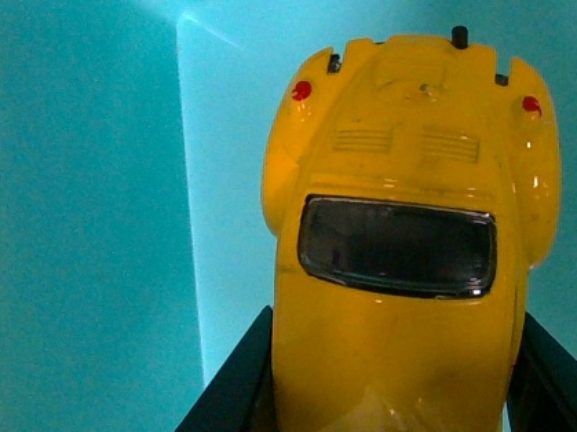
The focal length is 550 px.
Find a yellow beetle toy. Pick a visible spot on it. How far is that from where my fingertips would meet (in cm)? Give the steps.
Where the fingertips would meet: pixel (379, 312), depth ~ 10.2 cm
Yellow beetle toy: pixel (400, 333), depth ~ 7.4 cm
Forward = object depth - fingertip depth = 7.4 - 10.2 = -2.8 cm
Right of the fingertips ~ 0.0 cm
Down from the fingertips ~ -0.3 cm
Total distance = sqrt(forward**2 + right**2 + down**2) = sqrt((-2.8)**2 + 0.0**2 + (-0.3)**2) = 2.8 cm
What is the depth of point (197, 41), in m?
0.260
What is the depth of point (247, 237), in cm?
23.7
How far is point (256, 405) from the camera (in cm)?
7.1
